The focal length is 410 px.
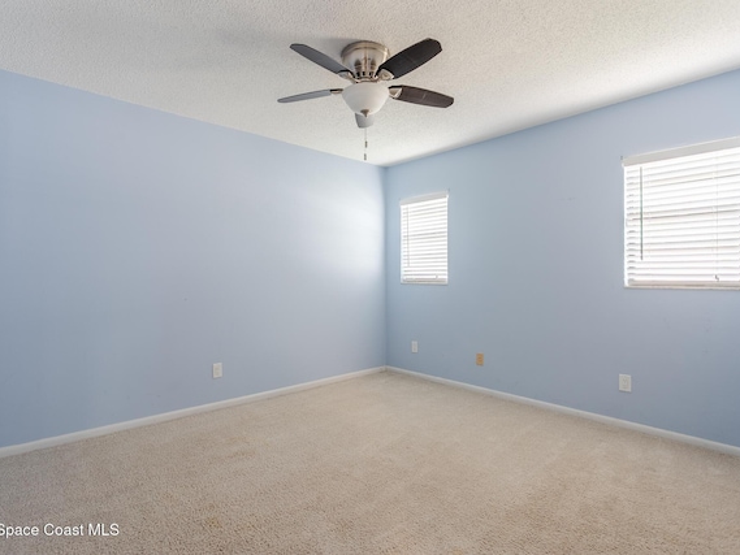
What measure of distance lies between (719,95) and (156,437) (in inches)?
172

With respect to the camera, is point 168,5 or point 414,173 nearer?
point 168,5

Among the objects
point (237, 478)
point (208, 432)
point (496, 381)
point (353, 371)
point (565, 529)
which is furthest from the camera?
point (353, 371)

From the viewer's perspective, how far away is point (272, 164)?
151 inches

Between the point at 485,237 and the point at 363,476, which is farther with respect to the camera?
the point at 485,237

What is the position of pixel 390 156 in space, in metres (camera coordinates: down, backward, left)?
(-1.31, -4.42, -0.22)

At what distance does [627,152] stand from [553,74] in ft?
2.96

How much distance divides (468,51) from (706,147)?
1714mm

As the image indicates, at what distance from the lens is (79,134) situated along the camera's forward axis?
109 inches

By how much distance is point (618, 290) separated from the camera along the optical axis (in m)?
3.09

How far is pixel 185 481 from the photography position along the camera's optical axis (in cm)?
221

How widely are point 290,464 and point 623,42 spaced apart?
9.99ft

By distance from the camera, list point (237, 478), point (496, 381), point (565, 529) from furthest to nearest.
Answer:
point (496, 381)
point (237, 478)
point (565, 529)

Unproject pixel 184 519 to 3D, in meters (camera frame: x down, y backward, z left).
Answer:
(1.13, -1.87, 0.87)

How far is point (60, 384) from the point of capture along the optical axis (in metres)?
2.67

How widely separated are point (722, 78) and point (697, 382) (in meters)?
1.96

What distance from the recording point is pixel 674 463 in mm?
2478

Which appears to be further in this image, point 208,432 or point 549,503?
point 208,432

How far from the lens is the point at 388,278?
4863mm

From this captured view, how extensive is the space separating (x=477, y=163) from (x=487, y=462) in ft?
8.86

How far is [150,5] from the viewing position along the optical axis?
1.90 m

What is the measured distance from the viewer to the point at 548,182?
3.47m

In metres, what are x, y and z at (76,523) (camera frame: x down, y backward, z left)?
(1.13, -1.83, 1.35)
